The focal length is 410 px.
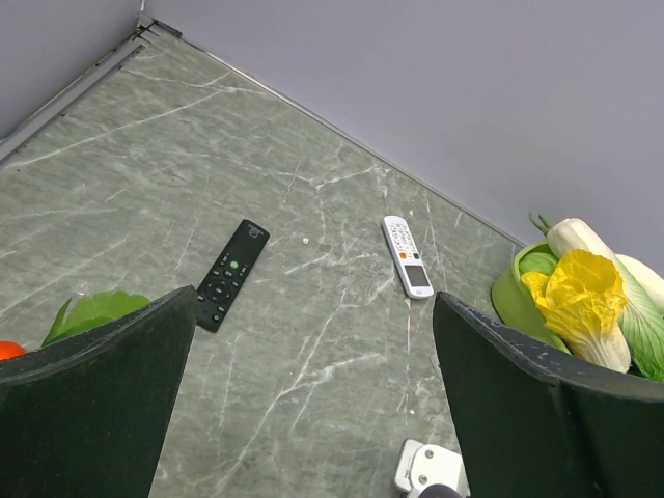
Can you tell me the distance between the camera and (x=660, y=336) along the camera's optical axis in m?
0.605

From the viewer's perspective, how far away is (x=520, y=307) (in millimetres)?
644

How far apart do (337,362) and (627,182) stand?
2.148 ft

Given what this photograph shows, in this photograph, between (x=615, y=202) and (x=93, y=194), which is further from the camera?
(x=615, y=202)

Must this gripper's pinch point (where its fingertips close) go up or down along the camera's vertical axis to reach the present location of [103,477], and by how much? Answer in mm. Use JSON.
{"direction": "down", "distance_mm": 33}

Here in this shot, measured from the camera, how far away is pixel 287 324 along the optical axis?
1.551ft

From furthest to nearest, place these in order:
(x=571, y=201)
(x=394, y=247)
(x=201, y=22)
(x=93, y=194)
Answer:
1. (x=571, y=201)
2. (x=201, y=22)
3. (x=394, y=247)
4. (x=93, y=194)

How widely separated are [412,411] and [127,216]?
1.321 feet

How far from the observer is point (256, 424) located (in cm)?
39.3

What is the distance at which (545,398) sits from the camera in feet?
0.235

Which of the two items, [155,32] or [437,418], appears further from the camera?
[155,32]

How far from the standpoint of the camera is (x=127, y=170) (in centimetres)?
47.4

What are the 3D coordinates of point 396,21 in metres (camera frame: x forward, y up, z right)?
(0.617, 0.353, 0.101)

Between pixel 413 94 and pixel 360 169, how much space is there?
0.511ft

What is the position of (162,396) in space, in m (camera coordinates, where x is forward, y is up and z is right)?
(0.120, -0.043, -0.050)

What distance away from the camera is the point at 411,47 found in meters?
0.641

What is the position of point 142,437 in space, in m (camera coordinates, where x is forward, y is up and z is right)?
(0.108, -0.050, -0.050)

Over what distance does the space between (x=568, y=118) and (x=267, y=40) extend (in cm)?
52.2

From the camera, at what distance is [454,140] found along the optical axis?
74.9 centimetres

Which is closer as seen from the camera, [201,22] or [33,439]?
[33,439]

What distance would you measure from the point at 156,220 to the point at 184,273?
0.072m

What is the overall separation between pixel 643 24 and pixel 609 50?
0.145 feet

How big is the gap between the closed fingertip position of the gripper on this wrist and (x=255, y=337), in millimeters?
313

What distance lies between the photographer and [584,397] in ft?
0.200

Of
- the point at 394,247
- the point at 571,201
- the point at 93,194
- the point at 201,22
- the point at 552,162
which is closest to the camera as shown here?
the point at 93,194

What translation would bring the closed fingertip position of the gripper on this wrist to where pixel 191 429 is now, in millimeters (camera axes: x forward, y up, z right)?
(213, -142, -119)

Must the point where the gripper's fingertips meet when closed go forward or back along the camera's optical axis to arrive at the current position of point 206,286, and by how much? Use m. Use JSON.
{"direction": "forward", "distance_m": 0.281}
